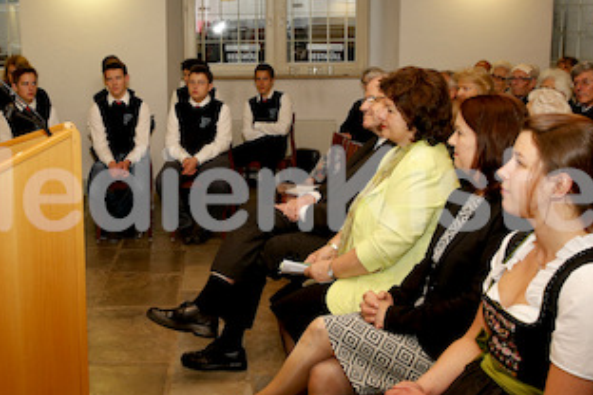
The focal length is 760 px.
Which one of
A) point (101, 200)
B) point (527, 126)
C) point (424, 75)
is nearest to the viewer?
point (527, 126)

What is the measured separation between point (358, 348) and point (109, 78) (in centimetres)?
405

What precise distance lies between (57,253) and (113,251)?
114 inches

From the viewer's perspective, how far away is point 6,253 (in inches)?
78.7

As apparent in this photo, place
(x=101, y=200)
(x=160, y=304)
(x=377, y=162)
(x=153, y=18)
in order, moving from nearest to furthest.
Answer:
1. (x=377, y=162)
2. (x=160, y=304)
3. (x=101, y=200)
4. (x=153, y=18)

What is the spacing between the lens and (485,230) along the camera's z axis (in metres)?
2.19

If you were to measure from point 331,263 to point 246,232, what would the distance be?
679 mm

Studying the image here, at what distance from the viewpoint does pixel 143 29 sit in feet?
22.5

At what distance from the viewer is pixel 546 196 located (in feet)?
5.45

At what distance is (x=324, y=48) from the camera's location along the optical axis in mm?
8014

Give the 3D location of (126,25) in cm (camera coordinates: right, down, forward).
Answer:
(-155, -158, 684)

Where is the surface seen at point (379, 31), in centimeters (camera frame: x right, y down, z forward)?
(81, -166, 777)

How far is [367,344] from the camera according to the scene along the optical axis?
2075mm

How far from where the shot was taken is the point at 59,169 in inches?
85.1

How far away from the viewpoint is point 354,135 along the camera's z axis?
6.06 metres

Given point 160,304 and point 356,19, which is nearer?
point 160,304

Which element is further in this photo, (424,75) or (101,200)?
(101,200)

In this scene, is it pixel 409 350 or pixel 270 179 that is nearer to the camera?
pixel 409 350

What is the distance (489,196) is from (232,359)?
143cm

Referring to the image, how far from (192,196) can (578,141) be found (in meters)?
4.18

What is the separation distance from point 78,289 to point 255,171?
4040 mm

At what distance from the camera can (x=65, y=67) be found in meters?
6.89

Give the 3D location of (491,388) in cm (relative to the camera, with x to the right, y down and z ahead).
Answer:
(41, 41, 171)
